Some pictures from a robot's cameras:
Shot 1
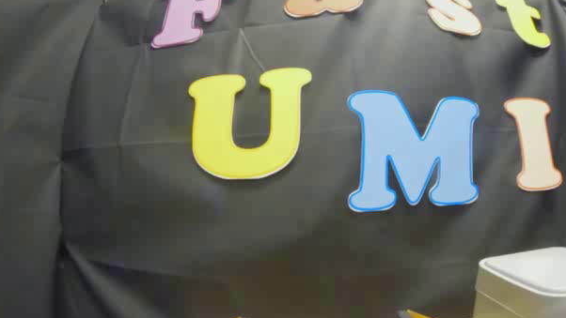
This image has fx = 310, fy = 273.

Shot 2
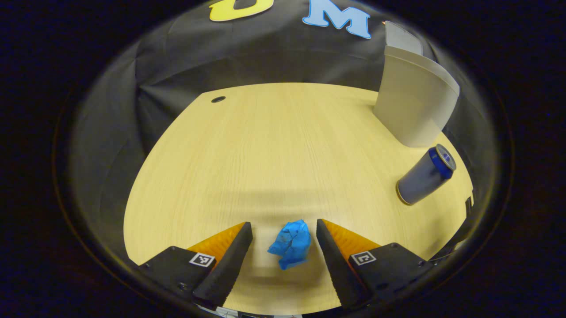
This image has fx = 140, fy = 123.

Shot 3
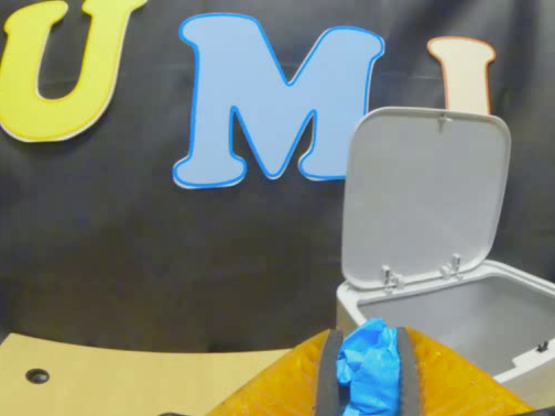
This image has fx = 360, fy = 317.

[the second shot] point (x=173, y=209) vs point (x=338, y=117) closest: Point (x=173, y=209)
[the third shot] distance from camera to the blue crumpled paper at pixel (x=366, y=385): 95 millimetres
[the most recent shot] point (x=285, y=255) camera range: 671 millimetres
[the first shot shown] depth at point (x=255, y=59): 652 millimetres
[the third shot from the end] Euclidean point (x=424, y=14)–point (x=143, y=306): 1095 millimetres
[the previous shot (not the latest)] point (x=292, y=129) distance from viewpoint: 304 millimetres
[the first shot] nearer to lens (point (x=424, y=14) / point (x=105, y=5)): Point (x=424, y=14)
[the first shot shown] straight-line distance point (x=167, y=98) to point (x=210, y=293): 523 millimetres
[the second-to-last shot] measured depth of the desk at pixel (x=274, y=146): 270 millimetres
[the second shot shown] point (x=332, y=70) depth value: 471 millimetres
